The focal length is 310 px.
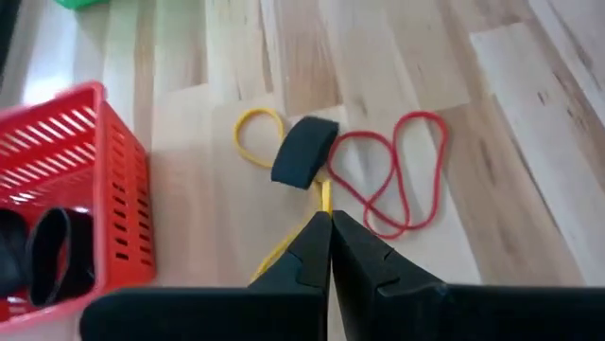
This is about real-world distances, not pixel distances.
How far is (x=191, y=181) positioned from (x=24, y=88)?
0.608 ft

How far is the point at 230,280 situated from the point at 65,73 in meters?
0.225

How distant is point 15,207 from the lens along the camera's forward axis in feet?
0.675

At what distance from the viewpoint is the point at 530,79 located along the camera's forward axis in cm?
18.0

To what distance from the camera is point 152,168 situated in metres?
0.203

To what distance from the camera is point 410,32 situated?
0.206m

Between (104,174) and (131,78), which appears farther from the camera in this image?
(131,78)

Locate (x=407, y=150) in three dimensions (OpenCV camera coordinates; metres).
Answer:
(0.060, -0.013, 0.177)

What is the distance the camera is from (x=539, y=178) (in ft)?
0.524

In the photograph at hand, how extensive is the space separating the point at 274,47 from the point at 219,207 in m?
0.121

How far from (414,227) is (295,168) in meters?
0.071

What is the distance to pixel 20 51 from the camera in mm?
268

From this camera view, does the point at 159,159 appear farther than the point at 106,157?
Yes

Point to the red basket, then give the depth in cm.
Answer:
[80,190], 20.2 cm

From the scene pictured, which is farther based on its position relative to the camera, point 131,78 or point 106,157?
point 131,78

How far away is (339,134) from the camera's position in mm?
188

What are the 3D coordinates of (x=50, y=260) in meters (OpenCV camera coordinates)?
(-0.144, 0.049, 0.171)

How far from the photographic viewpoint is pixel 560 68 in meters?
0.178
